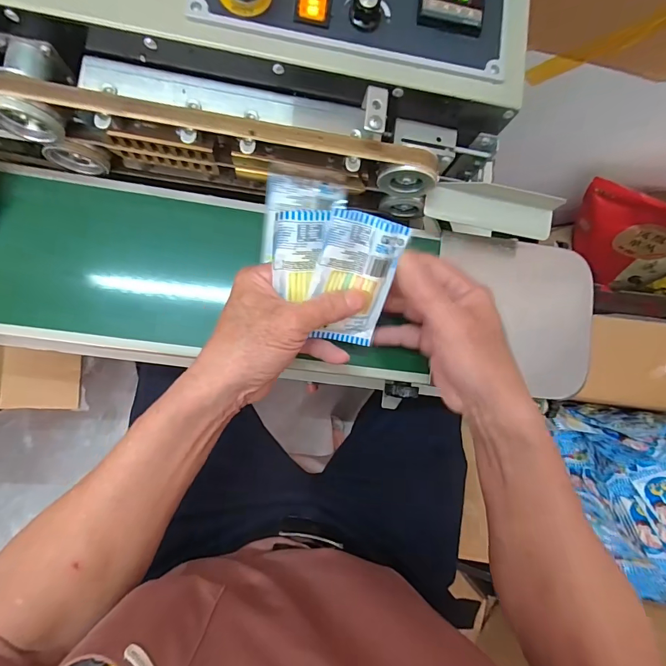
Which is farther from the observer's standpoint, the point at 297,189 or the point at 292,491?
the point at 292,491

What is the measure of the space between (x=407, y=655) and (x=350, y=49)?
0.40 meters

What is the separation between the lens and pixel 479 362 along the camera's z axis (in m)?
0.27

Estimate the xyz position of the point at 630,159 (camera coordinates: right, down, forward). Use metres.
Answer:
(0.636, -0.372, 0.848)

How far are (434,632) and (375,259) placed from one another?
0.26 m

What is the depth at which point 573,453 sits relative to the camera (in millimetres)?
681

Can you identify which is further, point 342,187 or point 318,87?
point 342,187

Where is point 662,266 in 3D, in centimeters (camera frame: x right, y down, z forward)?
(65.9, -13.4, 79.2)

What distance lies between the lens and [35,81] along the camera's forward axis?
284 mm

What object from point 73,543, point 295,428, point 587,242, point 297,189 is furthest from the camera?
point 295,428

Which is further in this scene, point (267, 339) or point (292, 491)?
point (292, 491)

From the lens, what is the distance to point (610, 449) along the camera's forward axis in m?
0.66

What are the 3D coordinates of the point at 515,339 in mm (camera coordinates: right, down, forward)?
(201, 7, 438)

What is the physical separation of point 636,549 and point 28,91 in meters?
0.88

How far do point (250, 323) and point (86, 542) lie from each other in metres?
0.17

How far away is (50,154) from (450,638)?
1.596ft

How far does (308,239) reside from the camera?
0.935 feet

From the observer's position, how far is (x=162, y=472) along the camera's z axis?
275 mm

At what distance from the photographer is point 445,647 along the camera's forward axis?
0.25m

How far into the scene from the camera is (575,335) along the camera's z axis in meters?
0.41

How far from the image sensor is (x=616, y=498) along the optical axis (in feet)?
2.18

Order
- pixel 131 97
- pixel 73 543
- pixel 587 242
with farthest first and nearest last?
pixel 587 242 > pixel 131 97 > pixel 73 543

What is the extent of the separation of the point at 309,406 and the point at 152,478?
0.74 metres
